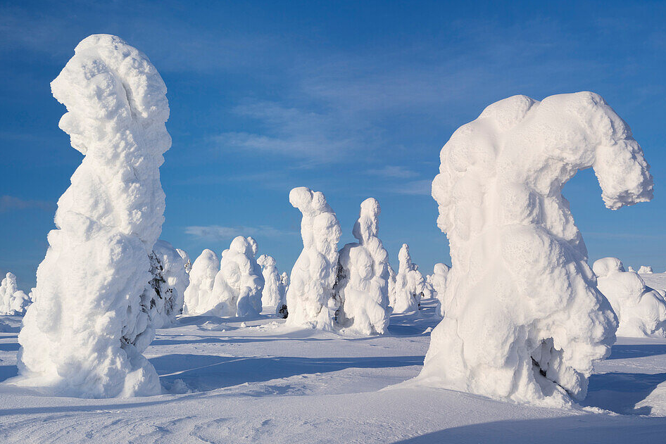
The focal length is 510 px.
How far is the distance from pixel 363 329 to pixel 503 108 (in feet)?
42.9

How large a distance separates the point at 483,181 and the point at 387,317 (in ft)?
42.6

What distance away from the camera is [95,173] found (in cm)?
715

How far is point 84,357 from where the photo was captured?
6.70 metres

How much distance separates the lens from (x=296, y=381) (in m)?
8.40

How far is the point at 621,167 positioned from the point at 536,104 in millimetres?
1345

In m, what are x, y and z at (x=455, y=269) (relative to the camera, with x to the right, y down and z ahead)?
(1.68, 0.66, 7.08)

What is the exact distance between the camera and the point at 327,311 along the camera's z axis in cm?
1872

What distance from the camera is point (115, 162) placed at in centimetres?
713

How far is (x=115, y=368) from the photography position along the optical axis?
6.78 metres

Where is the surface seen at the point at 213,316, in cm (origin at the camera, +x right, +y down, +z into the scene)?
(-558, 441, 2408)

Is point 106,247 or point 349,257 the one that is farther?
point 349,257

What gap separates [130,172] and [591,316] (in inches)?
240

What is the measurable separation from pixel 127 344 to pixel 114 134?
2.98m

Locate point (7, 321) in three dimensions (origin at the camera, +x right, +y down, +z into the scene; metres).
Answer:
(-12.88, 3.92, 20.30)

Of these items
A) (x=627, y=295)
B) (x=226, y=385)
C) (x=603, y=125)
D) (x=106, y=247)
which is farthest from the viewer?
(x=627, y=295)

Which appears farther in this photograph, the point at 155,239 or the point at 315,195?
the point at 315,195

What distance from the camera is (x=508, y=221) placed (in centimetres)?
608

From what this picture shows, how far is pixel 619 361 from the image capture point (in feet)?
38.2

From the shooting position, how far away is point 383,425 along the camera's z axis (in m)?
4.13

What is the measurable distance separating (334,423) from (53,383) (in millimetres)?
4393

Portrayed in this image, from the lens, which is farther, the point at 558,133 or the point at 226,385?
the point at 226,385

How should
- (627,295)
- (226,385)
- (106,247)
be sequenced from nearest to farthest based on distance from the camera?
(106,247) < (226,385) < (627,295)
